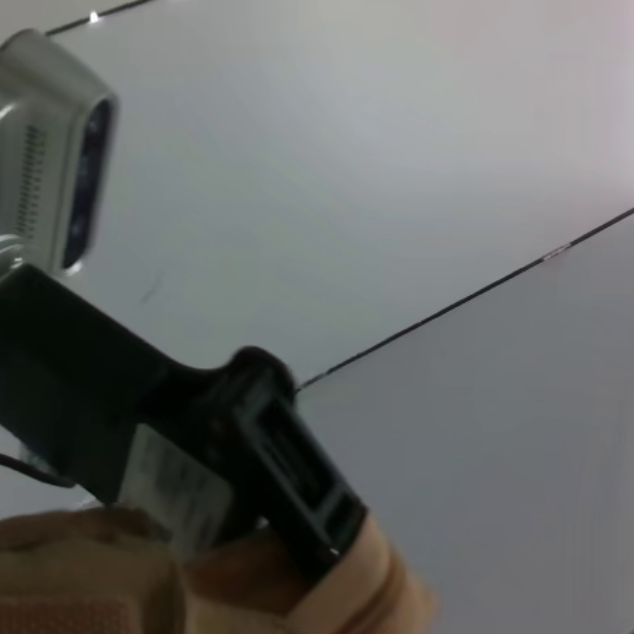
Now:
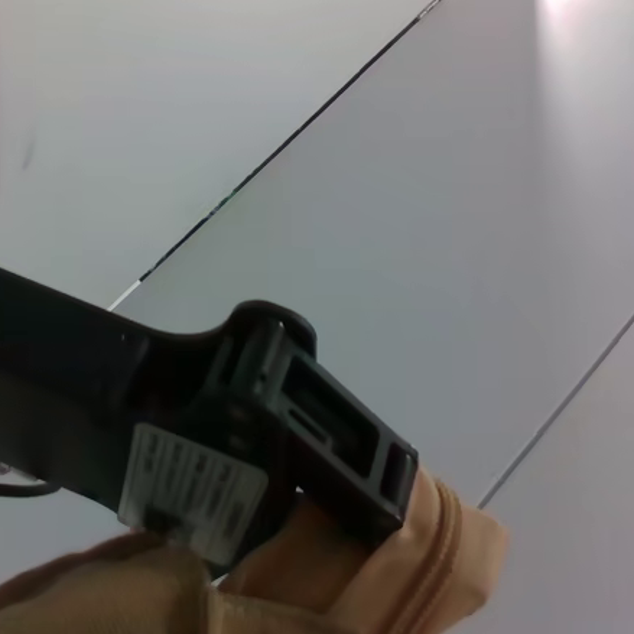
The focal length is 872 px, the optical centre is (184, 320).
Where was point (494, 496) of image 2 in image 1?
out of view
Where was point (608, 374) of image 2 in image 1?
out of view
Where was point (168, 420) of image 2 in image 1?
moved
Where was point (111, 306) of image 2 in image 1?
hidden
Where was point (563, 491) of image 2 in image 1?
out of view
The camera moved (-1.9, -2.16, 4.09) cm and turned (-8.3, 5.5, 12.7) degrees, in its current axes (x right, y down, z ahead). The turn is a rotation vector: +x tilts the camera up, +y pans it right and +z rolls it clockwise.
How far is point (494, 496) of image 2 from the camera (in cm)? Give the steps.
Same point in image 1: out of view, so can't triangulate
Depth ≈ 55.5 cm
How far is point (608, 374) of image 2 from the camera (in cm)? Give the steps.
Same point in image 1: out of view, so can't triangulate
Depth ≈ 57.0 cm
